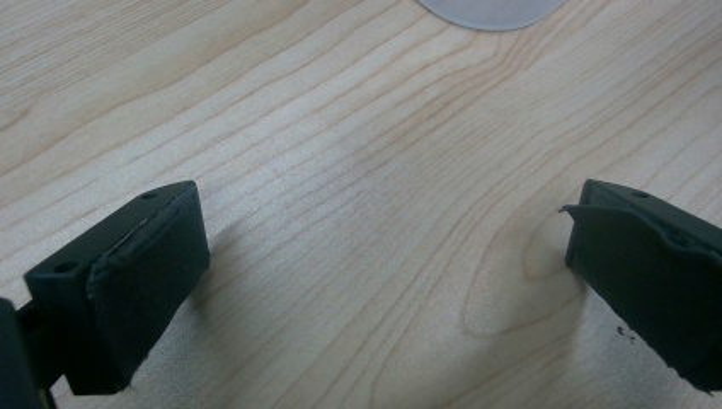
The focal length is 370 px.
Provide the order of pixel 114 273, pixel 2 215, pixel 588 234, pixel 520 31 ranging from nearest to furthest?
1. pixel 114 273
2. pixel 588 234
3. pixel 2 215
4. pixel 520 31

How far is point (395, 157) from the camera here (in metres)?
0.109

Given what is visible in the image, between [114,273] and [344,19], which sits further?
[344,19]

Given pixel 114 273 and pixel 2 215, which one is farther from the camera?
pixel 2 215

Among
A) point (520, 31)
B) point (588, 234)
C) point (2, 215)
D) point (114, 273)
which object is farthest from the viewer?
point (520, 31)

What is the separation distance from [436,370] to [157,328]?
6.2cm

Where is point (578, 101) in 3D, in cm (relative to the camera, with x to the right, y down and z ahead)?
(6.9, -3.3, 11.7)

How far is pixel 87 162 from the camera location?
0.108m

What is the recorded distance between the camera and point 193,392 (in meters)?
0.086

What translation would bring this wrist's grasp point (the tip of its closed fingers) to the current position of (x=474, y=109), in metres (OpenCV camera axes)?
(0.025, -0.032, 0.004)

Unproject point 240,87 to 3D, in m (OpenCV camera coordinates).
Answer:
(-0.038, -0.037, 0.117)

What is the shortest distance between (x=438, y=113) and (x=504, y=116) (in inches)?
0.82

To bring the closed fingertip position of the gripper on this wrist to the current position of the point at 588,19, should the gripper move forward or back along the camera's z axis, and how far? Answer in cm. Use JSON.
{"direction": "forward", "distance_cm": 1.9}

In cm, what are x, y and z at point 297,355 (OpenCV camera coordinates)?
(-1.6, 3.7, 9.0)

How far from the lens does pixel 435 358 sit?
90 millimetres

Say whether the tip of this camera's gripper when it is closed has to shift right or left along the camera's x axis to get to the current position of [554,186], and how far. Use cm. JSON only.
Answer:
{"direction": "right", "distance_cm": 4.6}

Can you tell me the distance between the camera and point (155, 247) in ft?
0.222

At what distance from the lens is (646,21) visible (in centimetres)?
13.0

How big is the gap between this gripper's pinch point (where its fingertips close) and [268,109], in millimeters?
50

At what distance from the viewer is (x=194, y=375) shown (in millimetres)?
88

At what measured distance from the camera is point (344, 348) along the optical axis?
9.0cm

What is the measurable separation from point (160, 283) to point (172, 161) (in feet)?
0.167

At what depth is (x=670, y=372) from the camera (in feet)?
0.291

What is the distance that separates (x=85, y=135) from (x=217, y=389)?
0.085 meters

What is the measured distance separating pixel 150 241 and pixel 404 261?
0.059 metres

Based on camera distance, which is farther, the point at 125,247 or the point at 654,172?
the point at 654,172

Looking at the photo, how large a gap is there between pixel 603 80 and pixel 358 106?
0.081m
